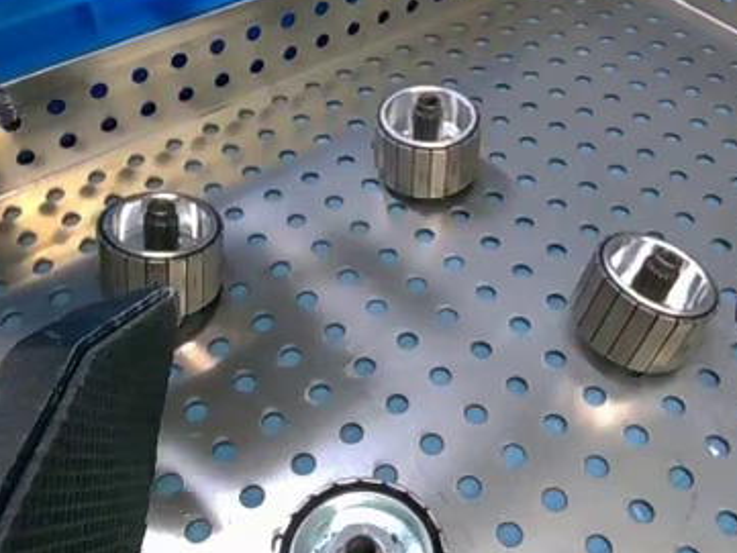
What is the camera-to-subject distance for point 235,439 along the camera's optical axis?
8.48 inches

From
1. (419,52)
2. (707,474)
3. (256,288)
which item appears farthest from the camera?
(419,52)

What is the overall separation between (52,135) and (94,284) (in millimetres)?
59

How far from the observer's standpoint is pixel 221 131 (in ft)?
0.97

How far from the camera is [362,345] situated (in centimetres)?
23.5

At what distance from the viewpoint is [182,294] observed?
229mm

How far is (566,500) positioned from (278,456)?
7.4 centimetres

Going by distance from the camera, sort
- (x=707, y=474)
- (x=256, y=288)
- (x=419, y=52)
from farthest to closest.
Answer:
(x=419, y=52) → (x=256, y=288) → (x=707, y=474)

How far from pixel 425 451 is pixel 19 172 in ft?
0.55

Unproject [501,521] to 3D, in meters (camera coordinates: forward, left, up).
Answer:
(0.201, -0.032, -0.060)

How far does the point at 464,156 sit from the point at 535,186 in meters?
0.03

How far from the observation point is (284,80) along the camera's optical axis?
0.32m

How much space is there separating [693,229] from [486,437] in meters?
0.10

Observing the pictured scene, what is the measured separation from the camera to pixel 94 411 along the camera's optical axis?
0.244 feet

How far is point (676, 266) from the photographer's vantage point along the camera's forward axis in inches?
8.54

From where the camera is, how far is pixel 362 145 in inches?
11.47

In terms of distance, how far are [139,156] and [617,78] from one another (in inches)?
7.32

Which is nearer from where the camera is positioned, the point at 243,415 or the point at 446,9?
the point at 243,415

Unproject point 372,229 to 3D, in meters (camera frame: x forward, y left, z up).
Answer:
(0.264, -0.001, 0.016)

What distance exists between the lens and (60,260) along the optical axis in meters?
0.26

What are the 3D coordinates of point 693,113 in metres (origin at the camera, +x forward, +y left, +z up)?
(0.299, -0.122, 0.062)

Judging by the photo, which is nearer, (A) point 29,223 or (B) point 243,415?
(B) point 243,415

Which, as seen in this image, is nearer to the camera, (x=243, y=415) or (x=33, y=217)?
(x=243, y=415)
